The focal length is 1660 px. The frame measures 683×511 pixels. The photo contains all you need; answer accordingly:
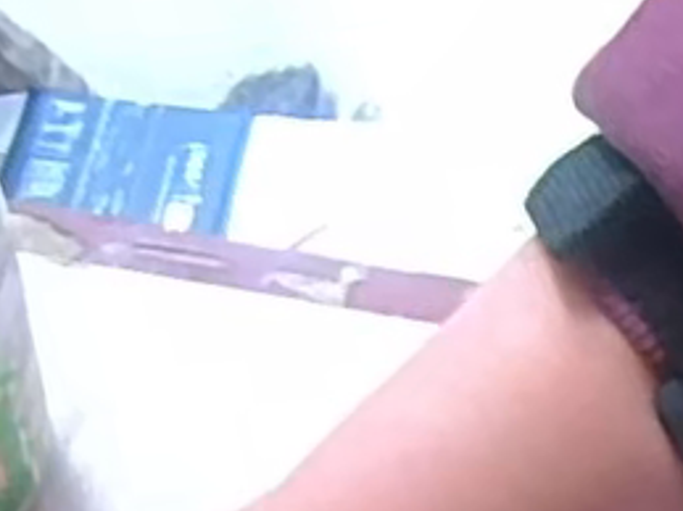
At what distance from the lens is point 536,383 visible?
0.862 feet

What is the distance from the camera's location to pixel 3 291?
33.9cm

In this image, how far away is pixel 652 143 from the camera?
0.256 metres

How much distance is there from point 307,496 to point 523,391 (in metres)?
0.042

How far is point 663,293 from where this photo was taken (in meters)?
0.259

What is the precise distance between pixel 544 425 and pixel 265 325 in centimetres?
18.3

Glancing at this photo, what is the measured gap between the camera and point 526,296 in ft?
0.897

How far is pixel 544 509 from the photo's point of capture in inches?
10.23

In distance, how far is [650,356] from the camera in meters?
0.260

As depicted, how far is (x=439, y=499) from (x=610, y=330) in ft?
0.124

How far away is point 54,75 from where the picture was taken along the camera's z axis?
42.83 inches

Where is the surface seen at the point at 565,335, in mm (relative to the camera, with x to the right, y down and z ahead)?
(35, 13, 263)

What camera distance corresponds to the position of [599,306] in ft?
0.859

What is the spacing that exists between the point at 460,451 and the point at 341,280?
0.684 ft

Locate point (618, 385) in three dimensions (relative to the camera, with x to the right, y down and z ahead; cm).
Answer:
(4.3, 2.0, 26.1)

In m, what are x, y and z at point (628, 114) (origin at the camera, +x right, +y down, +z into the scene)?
(0.045, -0.022, 0.262)
